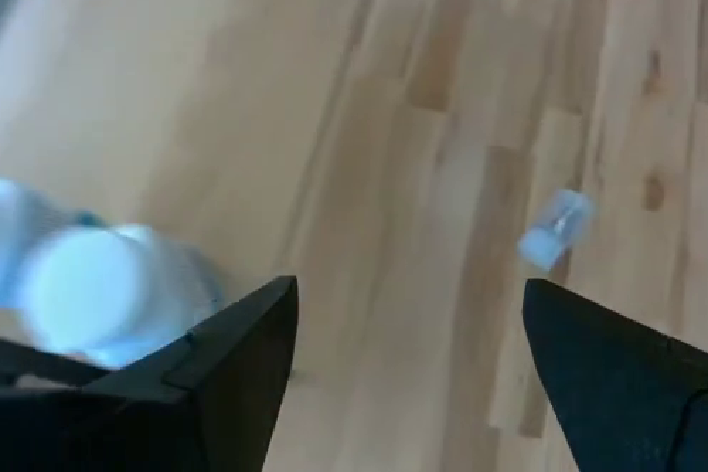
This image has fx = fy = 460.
After a horizontal flip of this photo, the gripper would be on which side of the white bottle at (118, 288): left or right? Answer in JSON.
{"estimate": "left"}

Suppose a sheet of paper hides the photo's left half. Would most of the white bottle at (118, 288) be hidden? Answer in JSON.
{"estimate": "yes"}

